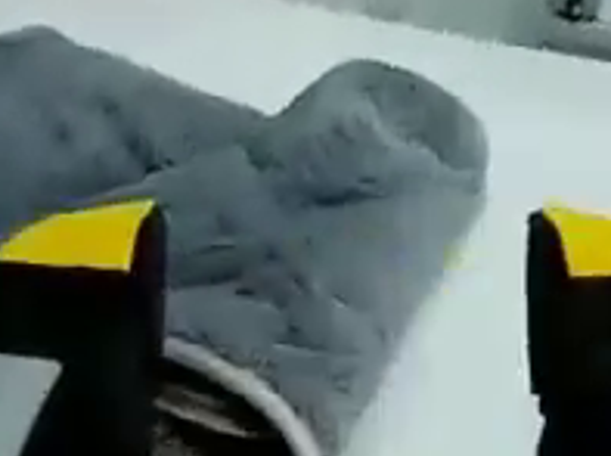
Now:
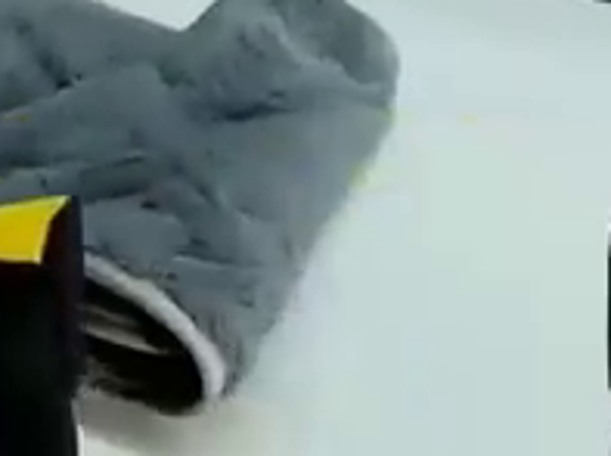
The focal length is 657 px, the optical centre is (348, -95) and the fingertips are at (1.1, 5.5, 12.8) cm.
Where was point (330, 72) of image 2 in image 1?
[417, 156]
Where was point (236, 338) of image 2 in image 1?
[331, 423]
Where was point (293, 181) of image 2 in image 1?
[385, 267]
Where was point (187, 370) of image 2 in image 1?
[279, 454]
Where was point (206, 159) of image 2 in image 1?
[303, 250]
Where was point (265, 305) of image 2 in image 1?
[360, 391]
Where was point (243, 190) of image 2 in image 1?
[337, 278]
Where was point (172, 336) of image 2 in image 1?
[264, 420]
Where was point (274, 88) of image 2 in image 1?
[365, 174]
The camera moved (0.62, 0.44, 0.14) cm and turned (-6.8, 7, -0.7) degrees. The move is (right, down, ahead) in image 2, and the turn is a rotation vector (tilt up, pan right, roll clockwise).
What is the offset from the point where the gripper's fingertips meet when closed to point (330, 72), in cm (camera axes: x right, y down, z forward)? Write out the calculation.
Same point in image 1: (417, 156)
Lens distortion: too large to triangulate
Depth by eye ≈ 37.4 cm
Right of the camera ≈ -1.1 cm
Down from the camera ≈ 9.8 cm
From the fingertips = (right, down, depth) - fingertips = (-1.1, 9.8, 37.4) - (1.1, 5.5, 12.8) = (-2.2, 4.3, 24.6) cm
If I closed now, would that point be between the fingertips? no
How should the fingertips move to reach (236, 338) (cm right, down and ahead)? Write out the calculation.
Same point in image 1: (331, 423)
Lens distortion: too large to triangulate
Depth by eye ≈ 14.7 cm
Right of the camera ≈ -3.0 cm
Down from the camera ≈ 11.7 cm
From the fingertips = (right, down, depth) - fingertips = (-3.0, 11.7, 14.7) - (1.1, 5.5, 12.8) = (-4.1, 6.2, 1.9) cm
If I closed now, would that point be between the fingertips? no
